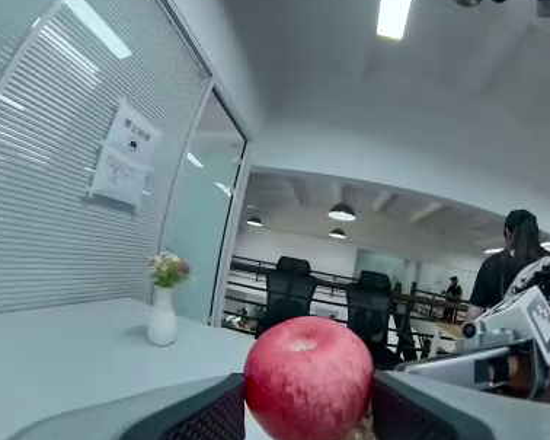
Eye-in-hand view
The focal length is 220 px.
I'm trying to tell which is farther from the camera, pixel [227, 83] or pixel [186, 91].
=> pixel [227, 83]
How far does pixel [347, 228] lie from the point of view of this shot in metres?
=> 4.14
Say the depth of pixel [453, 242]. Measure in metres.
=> 3.58
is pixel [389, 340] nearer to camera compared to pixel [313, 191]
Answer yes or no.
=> yes
